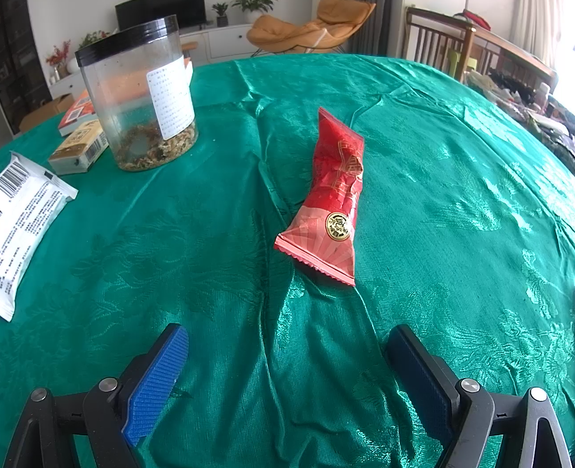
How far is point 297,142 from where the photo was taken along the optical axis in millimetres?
217

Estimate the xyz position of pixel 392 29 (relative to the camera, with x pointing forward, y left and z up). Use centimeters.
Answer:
(173.7, -88.6, 175.9)

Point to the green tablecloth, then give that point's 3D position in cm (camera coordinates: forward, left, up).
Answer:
[443, 181], at (18.9, -12.3, 4.3)

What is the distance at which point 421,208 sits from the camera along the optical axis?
0.169 metres

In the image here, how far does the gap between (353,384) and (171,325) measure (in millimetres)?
80

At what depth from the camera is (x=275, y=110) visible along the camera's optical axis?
0.853 feet

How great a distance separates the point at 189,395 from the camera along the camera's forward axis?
0.095m

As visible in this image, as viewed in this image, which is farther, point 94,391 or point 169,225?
point 169,225

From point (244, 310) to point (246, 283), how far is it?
0.015 metres

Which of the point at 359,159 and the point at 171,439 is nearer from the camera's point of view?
the point at 171,439

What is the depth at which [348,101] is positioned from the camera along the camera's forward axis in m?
0.283

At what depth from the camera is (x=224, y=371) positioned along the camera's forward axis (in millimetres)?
103

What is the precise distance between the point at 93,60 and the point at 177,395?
21.3 centimetres

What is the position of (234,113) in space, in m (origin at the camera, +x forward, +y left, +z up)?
(0.259, 0.054, 0.125)

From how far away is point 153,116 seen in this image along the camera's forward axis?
0.177 metres

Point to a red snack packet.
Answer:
(335, 199)

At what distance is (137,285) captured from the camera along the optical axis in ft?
0.431

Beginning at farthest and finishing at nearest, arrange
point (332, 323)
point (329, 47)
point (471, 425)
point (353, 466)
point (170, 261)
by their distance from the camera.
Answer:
1. point (329, 47)
2. point (170, 261)
3. point (332, 323)
4. point (353, 466)
5. point (471, 425)

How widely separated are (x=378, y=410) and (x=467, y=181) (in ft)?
0.629
